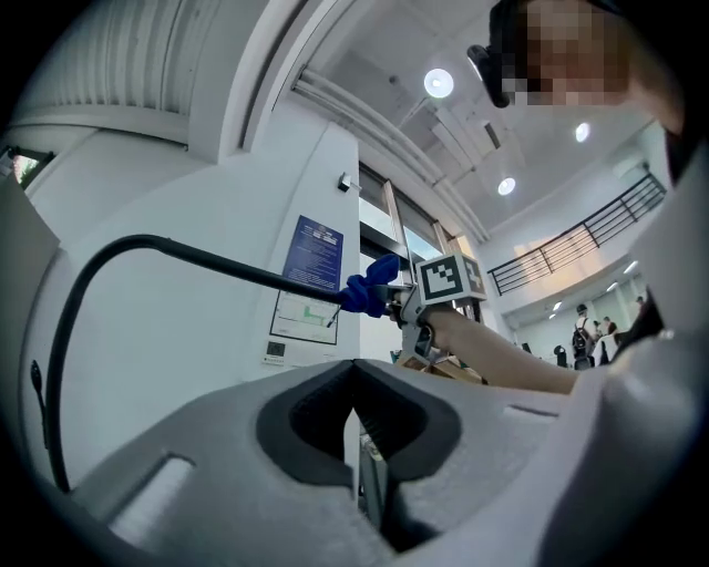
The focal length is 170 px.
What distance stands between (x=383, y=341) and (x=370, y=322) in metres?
0.193

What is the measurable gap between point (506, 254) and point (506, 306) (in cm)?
140.3

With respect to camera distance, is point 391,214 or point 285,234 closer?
point 285,234

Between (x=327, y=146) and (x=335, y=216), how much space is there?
3.574 feet

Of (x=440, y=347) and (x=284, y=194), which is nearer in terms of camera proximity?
(x=440, y=347)

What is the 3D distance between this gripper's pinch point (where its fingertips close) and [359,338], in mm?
732

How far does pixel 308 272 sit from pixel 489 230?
5629 mm

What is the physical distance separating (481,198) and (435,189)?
1464mm

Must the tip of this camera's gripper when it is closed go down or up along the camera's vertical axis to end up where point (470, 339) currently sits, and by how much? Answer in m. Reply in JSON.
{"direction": "down", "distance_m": 0.024}

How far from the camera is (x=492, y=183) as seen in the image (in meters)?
2.988

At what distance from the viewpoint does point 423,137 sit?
241.9cm

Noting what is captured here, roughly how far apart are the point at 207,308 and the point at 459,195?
4457 mm

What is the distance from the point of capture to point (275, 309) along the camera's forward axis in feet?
2.073

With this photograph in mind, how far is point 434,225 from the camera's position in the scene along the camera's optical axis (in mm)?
3720

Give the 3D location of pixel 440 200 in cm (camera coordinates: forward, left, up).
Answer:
(329.7, -190.8, 179.1)

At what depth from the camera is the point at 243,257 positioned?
64.4 cm

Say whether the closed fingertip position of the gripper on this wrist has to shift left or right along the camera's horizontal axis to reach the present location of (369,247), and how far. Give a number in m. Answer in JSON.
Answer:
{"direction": "right", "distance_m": 0.142}

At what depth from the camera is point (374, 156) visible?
100.14 inches

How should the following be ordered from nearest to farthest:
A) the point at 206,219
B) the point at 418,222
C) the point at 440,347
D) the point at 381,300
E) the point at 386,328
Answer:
1. the point at 440,347
2. the point at 381,300
3. the point at 206,219
4. the point at 386,328
5. the point at 418,222

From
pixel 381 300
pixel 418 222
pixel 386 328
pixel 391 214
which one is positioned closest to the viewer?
pixel 381 300

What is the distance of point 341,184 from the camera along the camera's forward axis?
1.218m

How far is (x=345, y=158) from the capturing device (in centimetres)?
158.2

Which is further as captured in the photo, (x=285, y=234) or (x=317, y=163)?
(x=317, y=163)

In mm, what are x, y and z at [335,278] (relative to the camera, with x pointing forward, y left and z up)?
(866, 103, 13)

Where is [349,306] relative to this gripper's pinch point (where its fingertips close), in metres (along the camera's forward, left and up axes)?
(0.186, 0.018, 0.008)

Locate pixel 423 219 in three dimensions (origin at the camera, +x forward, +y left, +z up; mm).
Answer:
(3519, -1561, 1392)

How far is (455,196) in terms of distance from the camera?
3.218m
